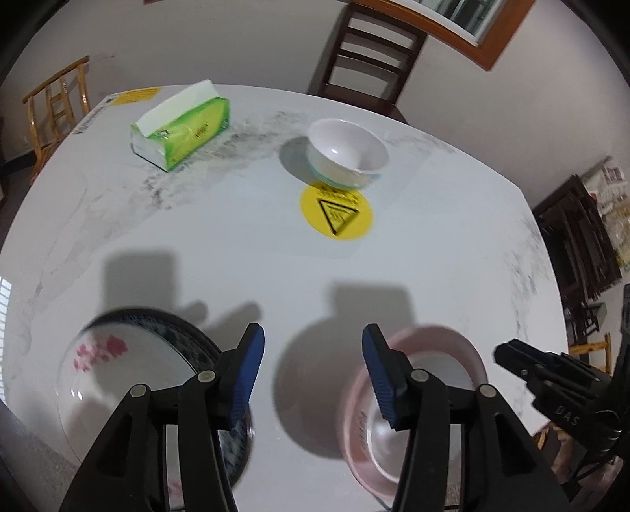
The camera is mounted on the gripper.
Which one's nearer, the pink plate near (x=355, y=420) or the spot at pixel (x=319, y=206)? the pink plate near (x=355, y=420)
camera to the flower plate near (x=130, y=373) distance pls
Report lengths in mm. 150 millimetres
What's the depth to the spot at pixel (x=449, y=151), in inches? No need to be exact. 19 inches
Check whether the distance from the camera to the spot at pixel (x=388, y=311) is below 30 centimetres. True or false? true
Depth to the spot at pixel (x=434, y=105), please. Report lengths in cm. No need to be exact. 86 centimetres
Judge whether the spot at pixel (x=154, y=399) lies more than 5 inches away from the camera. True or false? false
